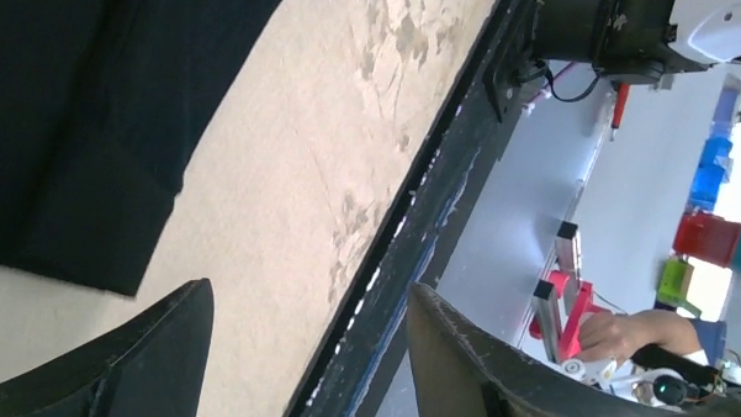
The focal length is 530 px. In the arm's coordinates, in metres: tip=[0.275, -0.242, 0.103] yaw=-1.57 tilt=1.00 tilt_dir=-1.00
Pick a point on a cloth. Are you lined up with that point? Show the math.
Cloth: at (25, 179)
Going straight down, the gripper lands at: (158, 229)
Gap right in the picture ~ -0.039 m
Gap up in the picture ~ 0.029 m
Picture right, in the arm's axes = (cos(yaw), sin(yaw)) = (cos(-1.57), sin(-1.57)) = (0.001, -1.000)
Picture up, in the arm's axes = (-sin(yaw), cos(yaw)) = (1.000, 0.001)
Move = gap right * picture right + gap up * picture up = -0.039 * (0.001, -1.000) + 0.029 * (1.000, 0.001) = (0.029, 0.039) m
New position = tip + move = (0.275, -0.242) + (0.029, 0.039) = (0.304, -0.203) m
Distance to move = sqrt(0.029**2 + 0.039**2) = 0.049 m
Lined up (within 0.02 m)? 0.049 >= 0.02, so no
